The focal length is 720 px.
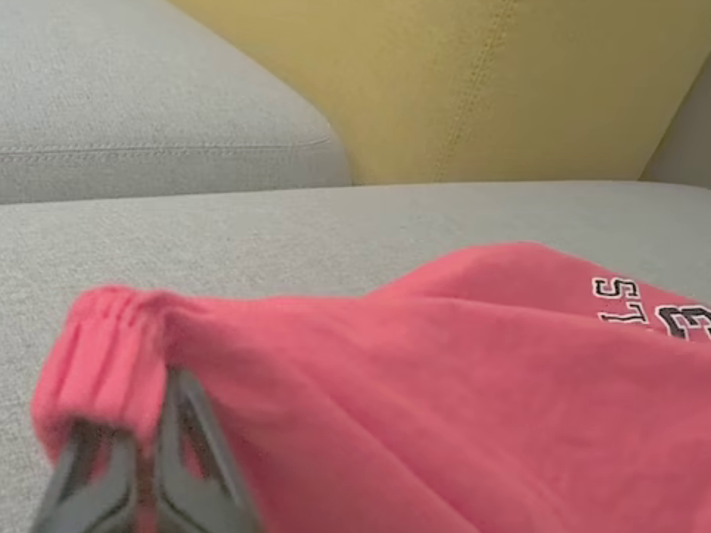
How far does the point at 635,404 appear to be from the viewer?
0.18 m

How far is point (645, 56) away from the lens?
0.75 metres

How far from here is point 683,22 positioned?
2.492ft

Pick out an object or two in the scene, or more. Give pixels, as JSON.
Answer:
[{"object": "waistband", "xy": [105, 355]}]

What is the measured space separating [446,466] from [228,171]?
517 mm

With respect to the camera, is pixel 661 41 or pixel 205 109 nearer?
pixel 205 109

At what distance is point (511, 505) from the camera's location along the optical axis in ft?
0.43

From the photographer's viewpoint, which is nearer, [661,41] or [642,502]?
[642,502]

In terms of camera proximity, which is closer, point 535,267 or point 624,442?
point 624,442

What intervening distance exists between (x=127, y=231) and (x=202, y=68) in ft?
1.26

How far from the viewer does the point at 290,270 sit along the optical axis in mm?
351

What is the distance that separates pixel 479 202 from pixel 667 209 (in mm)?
169

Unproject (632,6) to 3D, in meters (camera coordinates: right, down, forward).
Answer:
(0.223, -0.217, 0.705)

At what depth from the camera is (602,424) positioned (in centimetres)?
17.5

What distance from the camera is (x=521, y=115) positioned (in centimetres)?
70.9

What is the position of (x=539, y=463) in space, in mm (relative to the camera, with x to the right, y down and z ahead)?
(37, 41, 163)

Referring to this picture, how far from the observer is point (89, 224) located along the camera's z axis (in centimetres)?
35.8

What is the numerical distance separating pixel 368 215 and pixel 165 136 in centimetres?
22.3
